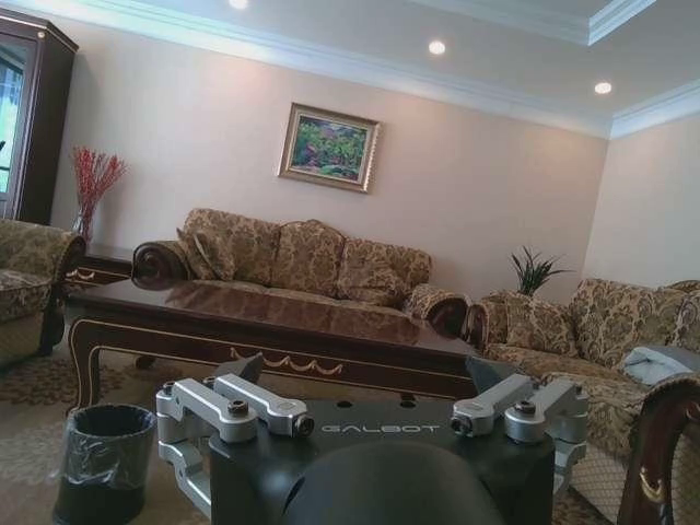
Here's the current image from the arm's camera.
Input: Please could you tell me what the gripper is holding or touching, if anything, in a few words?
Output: Nothing that can be seen.
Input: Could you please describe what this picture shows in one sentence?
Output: A robot's camera looks out over a living room with patterned, wood-trimmed sofas around a dark wooden coffee table, with a picture on the wall behind.
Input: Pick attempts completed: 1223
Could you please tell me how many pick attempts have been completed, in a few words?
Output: 1223 pick attempts
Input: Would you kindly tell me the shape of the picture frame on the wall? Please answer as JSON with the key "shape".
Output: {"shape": "rectangular"}
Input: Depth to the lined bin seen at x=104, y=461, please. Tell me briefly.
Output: It's roughly 1.11 m from the lens.
